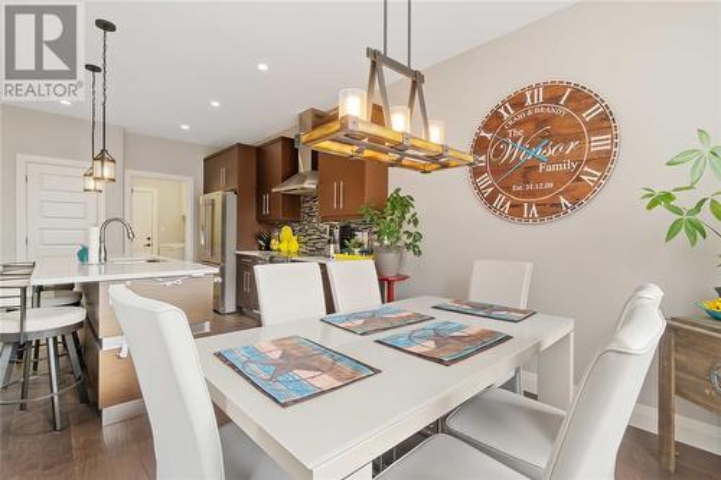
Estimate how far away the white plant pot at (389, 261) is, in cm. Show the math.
Endpoints: (389, 246), (389, 277)
True size ≈ 28.9 cm
Size in pixels = 277 - 246 = 31 px
Focal length ≈ 340 px
Distance = focal length * true size / size in pixels = 340 * 28.9 / 31 = 317.0 cm
